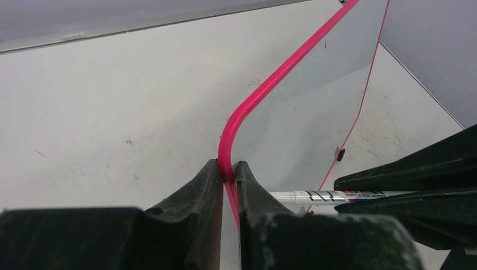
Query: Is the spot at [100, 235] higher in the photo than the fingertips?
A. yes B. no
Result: B
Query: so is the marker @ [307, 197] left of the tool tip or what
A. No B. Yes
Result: A
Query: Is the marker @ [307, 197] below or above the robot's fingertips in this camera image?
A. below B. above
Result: A
